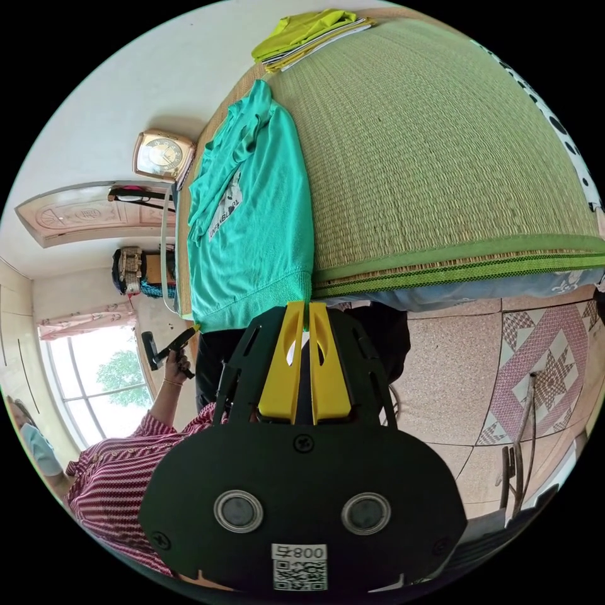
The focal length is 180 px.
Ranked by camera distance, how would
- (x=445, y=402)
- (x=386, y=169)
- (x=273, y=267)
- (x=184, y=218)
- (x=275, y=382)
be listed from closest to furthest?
(x=275, y=382)
(x=386, y=169)
(x=273, y=267)
(x=445, y=402)
(x=184, y=218)

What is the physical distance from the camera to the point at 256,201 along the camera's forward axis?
28.0cm

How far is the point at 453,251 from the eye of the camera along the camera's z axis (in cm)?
10.9

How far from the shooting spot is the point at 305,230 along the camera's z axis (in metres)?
0.20

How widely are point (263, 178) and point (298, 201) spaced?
0.13m

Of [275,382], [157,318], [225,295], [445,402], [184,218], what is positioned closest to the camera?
[275,382]

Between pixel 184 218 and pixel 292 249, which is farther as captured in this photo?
pixel 184 218

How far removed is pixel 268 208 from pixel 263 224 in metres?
0.03

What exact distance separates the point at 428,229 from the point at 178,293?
1100mm

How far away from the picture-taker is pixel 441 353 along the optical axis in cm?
52.5

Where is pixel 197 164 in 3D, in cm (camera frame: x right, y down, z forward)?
(-50.5, -66.8, 58.2)

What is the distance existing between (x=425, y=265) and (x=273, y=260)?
0.627ft

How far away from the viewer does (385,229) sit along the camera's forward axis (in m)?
0.15

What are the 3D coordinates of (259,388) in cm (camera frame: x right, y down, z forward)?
(-1.8, 3.3, 6.5)

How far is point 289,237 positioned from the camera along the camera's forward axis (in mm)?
212

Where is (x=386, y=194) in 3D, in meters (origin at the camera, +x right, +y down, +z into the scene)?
(0.081, -0.110, 0.142)

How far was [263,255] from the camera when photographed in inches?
10.55

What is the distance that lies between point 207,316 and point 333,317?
44.6cm

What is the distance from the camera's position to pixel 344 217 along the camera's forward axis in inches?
6.98

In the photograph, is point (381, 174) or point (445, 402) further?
point (445, 402)

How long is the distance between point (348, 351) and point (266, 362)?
0.04m

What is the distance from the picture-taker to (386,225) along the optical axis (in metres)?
0.15

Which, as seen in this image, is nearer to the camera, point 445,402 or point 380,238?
point 380,238
